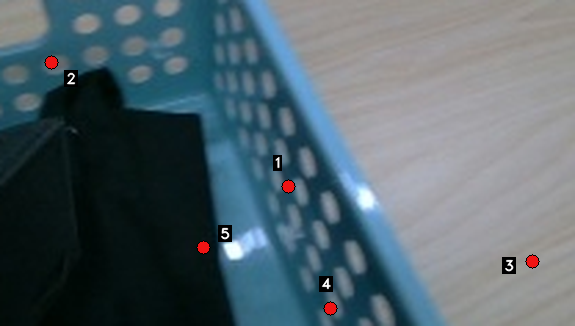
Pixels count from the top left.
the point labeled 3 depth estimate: 0.229 metres
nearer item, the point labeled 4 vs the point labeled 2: the point labeled 4
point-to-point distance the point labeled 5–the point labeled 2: 0.093 metres
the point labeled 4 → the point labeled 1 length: 0.039 metres
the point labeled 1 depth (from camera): 0.191 metres
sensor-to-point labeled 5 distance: 0.197 metres
